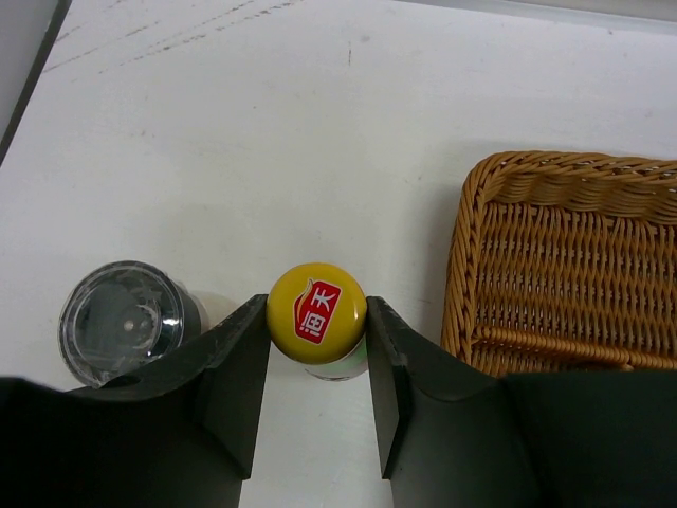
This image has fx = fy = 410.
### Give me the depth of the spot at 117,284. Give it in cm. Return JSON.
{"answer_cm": 19.9}

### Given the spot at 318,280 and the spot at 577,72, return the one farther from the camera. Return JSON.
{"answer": "spot at 577,72"}

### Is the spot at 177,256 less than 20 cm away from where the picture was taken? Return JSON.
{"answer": false}

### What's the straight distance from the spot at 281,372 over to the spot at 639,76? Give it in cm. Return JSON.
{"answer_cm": 38.3}

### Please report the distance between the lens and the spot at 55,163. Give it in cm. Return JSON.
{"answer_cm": 36.8}

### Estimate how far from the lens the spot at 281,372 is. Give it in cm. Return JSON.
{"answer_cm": 31.2}

